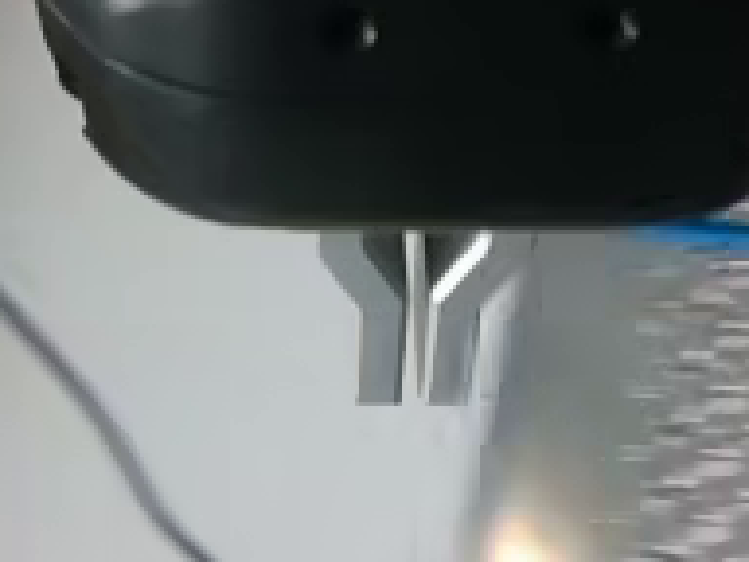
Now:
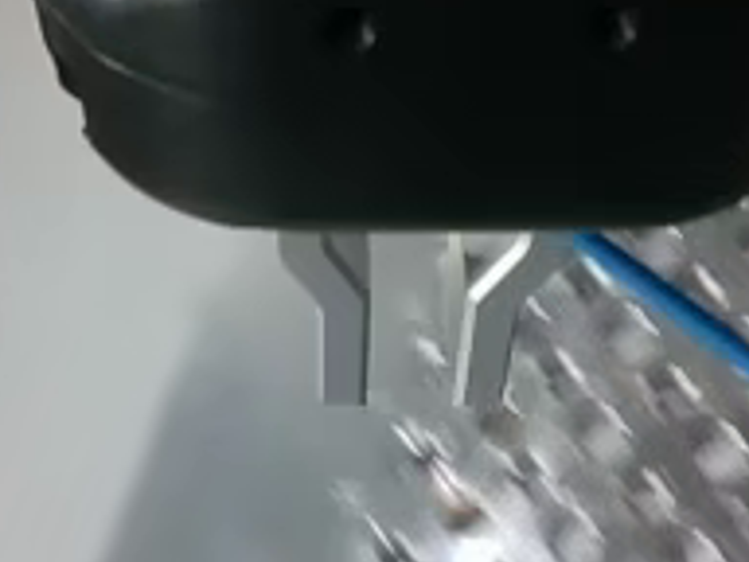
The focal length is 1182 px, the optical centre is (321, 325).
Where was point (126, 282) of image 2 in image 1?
out of view
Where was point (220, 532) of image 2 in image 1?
out of view
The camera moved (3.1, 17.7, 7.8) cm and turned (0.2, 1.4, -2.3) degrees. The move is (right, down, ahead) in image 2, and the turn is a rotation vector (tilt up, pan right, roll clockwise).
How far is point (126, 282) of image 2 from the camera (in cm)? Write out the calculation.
Match in image 1: out of view, so can't triangulate
Depth ≈ 26.8 cm
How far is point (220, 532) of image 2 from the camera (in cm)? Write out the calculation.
Match in image 1: out of view, so can't triangulate
Depth ≈ 23.2 cm
